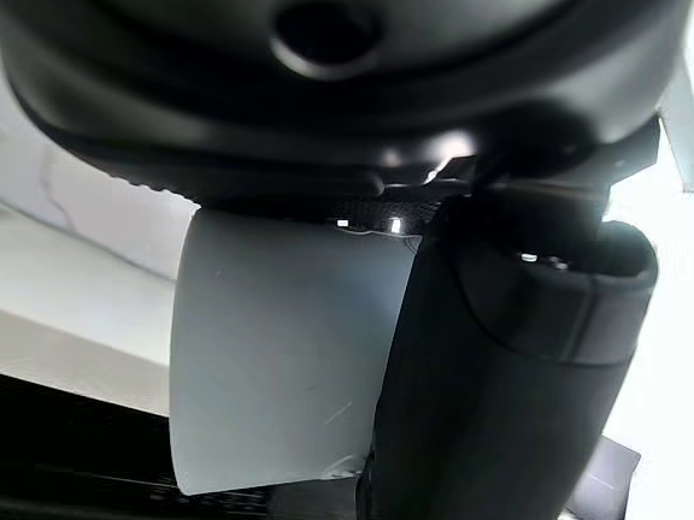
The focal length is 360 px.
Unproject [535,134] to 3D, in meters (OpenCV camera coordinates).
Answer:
(0.027, -0.018, 0.052)

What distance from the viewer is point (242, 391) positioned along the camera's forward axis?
84 mm

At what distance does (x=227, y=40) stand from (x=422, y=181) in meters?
0.034

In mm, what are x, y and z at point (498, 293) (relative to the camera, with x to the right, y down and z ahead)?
(23, 5, 55)

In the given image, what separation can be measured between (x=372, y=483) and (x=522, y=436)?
0.138 feet

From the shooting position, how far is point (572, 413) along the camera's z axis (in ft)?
0.191

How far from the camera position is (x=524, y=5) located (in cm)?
3.9

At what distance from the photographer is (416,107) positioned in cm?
5.0

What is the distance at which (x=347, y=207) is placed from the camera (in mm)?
85

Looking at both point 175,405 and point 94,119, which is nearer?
point 94,119

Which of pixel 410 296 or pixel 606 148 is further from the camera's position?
pixel 410 296

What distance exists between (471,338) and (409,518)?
1.82 inches

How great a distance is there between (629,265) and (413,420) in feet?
0.155

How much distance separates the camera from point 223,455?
0.085 meters

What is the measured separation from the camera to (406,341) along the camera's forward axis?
74mm

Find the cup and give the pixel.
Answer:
(276,346)

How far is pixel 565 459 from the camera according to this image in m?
0.062
